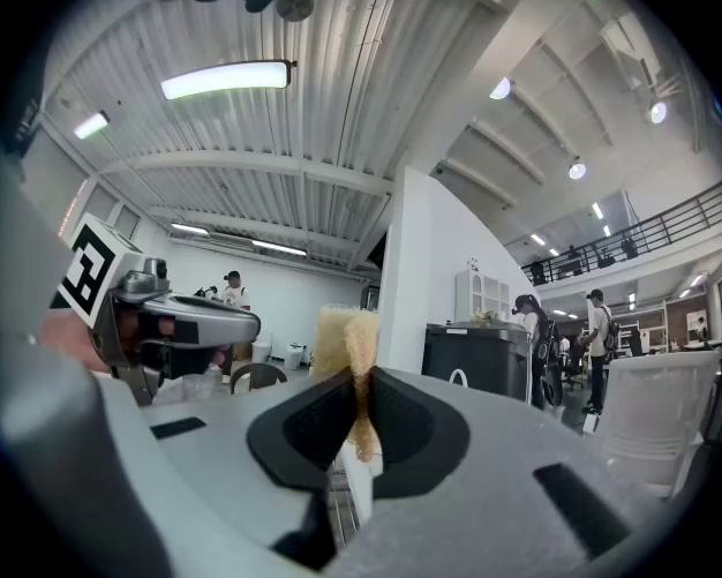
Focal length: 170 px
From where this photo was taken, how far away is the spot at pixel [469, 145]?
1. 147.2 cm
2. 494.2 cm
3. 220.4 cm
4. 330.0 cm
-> 4.
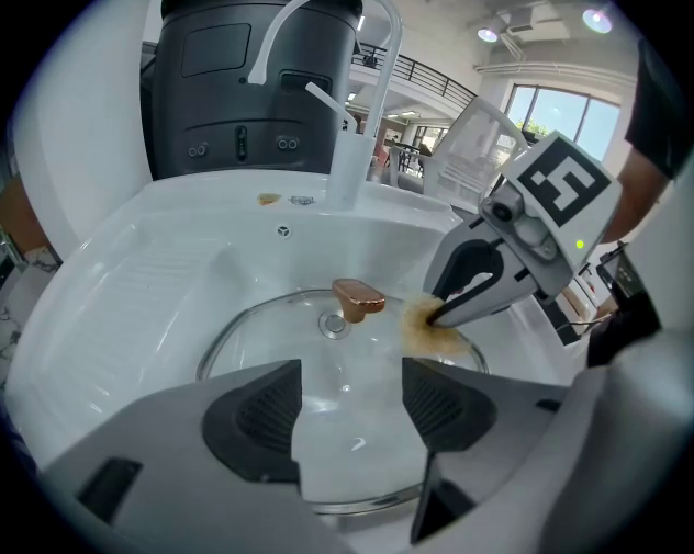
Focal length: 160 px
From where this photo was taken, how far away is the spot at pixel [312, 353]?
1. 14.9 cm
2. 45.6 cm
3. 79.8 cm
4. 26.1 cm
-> 4.
